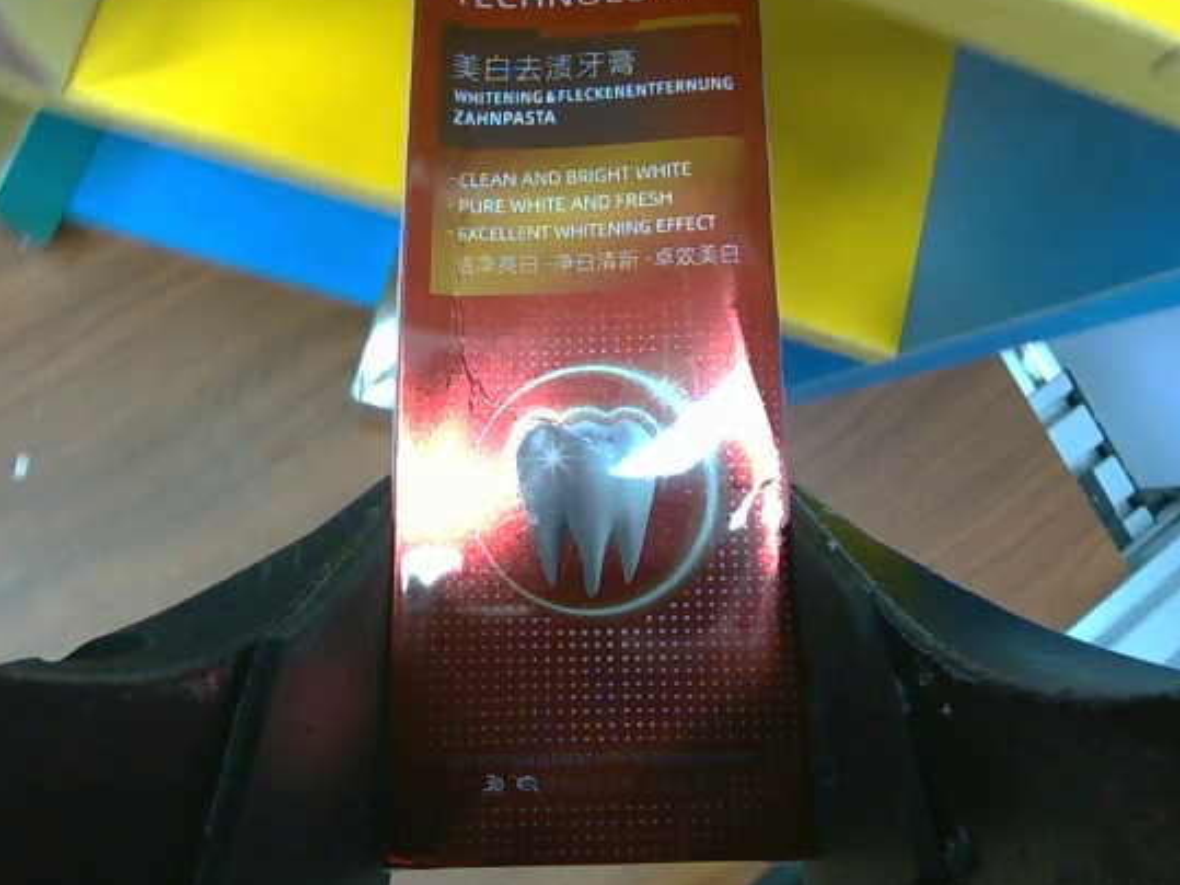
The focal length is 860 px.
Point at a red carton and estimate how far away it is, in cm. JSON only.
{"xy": [598, 688], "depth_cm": 10.8}
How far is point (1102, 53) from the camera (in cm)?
9.3
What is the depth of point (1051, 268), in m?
0.175
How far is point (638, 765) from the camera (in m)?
0.106
